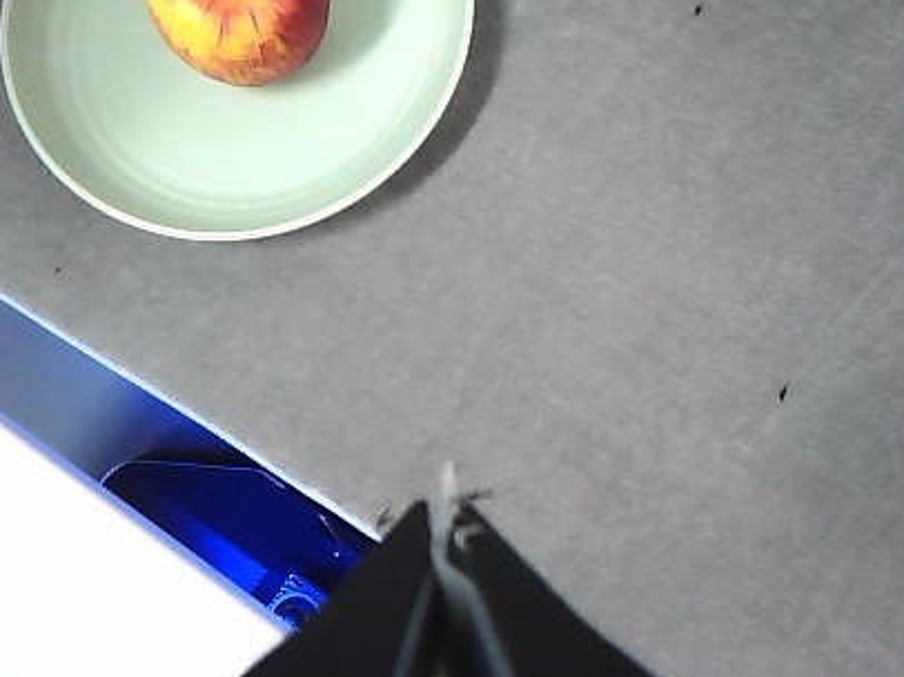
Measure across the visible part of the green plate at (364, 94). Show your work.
Actual span ≈ 19.6 cm
Edge pixels: (1, 22), (473, 22)
Apparent span = 473 - 1 = 472 px
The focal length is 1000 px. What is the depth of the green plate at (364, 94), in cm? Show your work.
Depth = focal length · actual span / apparent span = 1000 · 19.6 / 472 = 41.5 cm
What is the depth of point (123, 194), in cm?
41.2
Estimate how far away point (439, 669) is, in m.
0.117
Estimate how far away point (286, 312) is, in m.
0.413
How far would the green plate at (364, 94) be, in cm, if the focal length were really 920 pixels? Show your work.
Depth = focal length · actual span / apparent span = 920 · 19.6 / 472 = 38.2 cm
